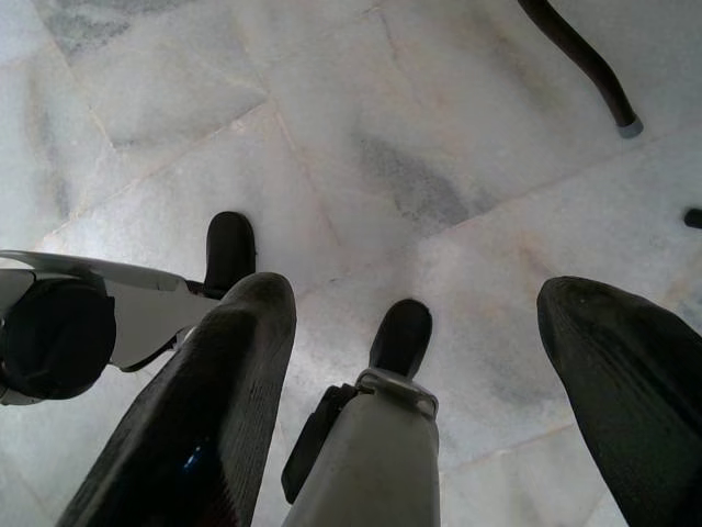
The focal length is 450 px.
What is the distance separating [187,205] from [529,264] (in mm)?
501

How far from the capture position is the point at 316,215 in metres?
0.638

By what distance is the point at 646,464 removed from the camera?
6.7 cm

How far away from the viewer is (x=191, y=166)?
0.653 metres

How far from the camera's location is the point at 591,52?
55.5cm

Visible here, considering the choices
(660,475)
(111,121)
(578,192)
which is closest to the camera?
(660,475)

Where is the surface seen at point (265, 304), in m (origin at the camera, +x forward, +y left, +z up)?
(0.084, 0.016, -0.009)

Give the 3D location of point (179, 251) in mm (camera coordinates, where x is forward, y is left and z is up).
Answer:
(664, 259, 9)

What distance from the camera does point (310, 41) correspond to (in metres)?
0.623

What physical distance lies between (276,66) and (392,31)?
169 millimetres

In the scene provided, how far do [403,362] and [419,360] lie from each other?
1.17 inches

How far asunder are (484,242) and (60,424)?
72.1 centimetres

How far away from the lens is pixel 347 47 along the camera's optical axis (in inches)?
24.32

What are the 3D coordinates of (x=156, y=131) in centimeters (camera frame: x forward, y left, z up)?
(65.6, 29.1, 18.9)

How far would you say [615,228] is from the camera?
0.592m

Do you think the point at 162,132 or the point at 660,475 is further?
the point at 162,132

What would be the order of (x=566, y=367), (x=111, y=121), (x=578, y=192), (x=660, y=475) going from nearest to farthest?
(x=660, y=475), (x=566, y=367), (x=578, y=192), (x=111, y=121)

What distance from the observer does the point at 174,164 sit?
2.151ft

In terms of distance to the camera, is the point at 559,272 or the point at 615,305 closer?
the point at 615,305

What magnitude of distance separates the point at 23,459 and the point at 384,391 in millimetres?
732

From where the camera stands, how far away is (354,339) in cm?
64.6

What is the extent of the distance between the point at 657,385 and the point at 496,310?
0.582m

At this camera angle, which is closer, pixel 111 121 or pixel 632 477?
pixel 632 477
